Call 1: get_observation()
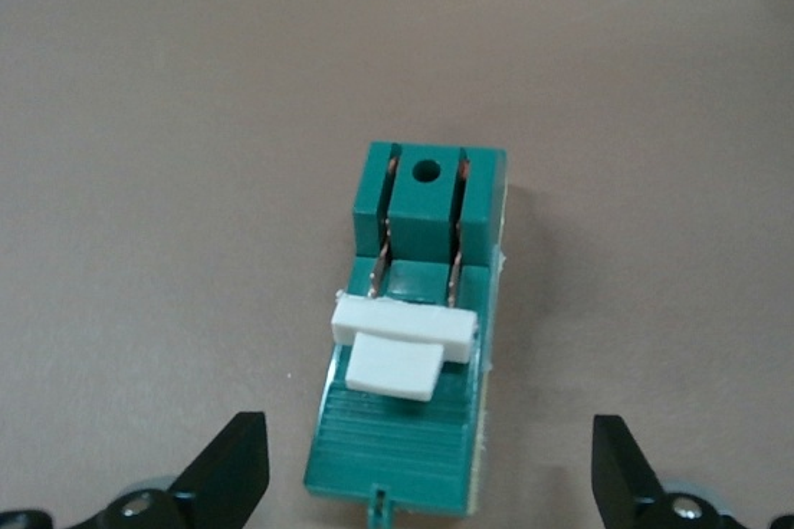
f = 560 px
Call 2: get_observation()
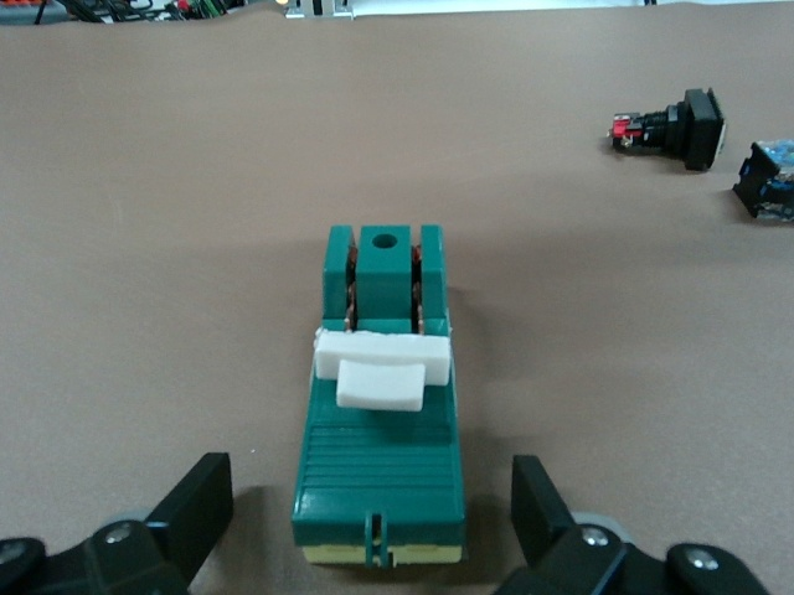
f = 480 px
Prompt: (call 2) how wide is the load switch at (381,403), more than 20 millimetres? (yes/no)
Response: Yes.

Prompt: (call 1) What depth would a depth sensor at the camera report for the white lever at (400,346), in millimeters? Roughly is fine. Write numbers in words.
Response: One hundred forty-six millimetres.

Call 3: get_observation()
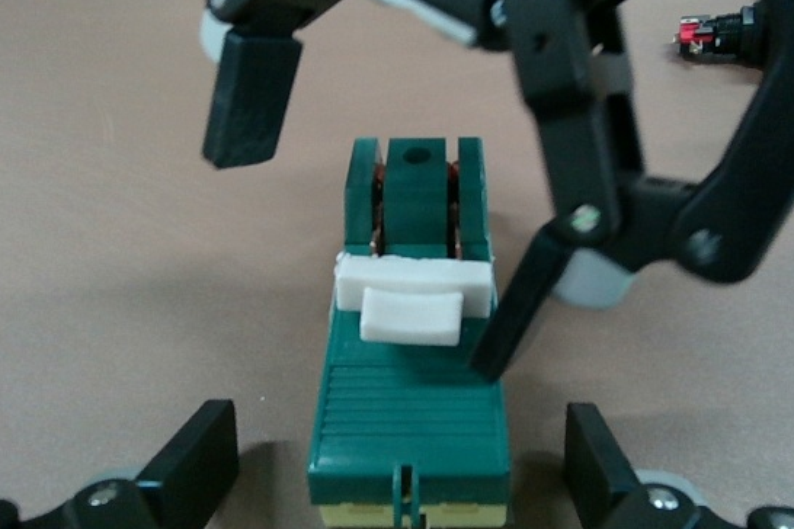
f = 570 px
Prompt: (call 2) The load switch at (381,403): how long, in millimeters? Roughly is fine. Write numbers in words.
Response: One hundred nine millimetres.

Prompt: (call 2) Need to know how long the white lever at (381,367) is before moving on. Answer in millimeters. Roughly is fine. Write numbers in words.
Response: Thirty-seven millimetres.

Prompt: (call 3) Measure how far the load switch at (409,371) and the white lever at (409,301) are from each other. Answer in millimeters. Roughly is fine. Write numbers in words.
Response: Seventeen millimetres.

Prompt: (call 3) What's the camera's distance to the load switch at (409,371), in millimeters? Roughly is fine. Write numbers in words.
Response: One hundred thirty-three millimetres.

